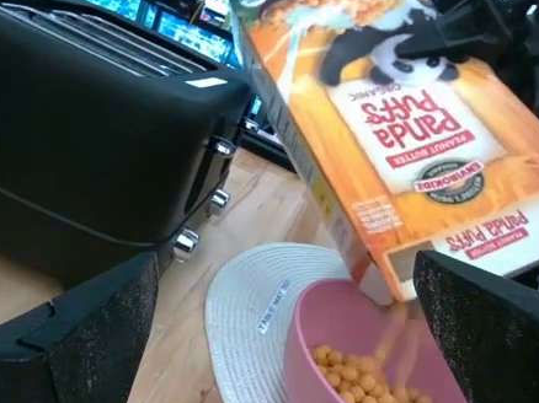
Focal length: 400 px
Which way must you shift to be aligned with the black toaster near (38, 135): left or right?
left

